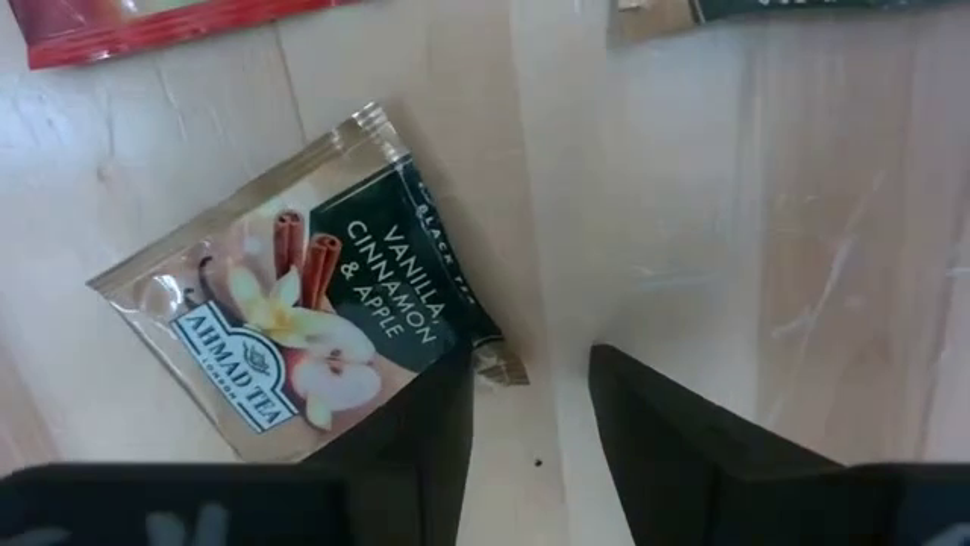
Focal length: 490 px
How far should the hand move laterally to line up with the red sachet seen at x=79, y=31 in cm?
It comes to 8.5cm to the left.
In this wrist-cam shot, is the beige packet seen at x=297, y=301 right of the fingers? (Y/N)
N
